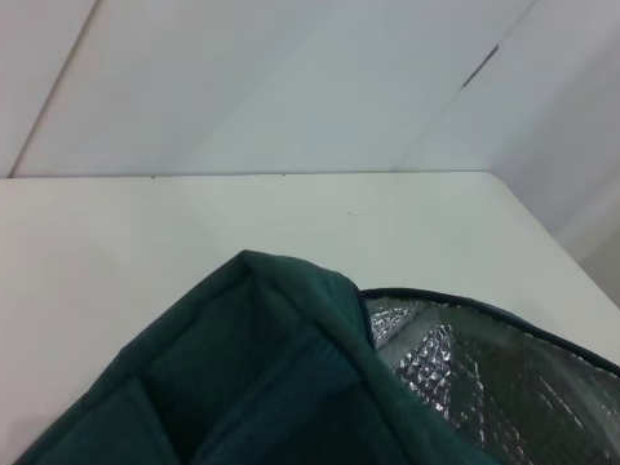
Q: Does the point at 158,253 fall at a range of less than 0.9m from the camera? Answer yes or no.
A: yes
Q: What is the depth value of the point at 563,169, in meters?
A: About 1.051m from the camera.
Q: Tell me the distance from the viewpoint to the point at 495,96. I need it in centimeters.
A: I'd say 72.2cm.
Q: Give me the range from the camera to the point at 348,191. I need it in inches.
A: Roughly 25.7in.
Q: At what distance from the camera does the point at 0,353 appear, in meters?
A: Around 0.353m.
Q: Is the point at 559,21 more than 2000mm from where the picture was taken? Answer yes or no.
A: no
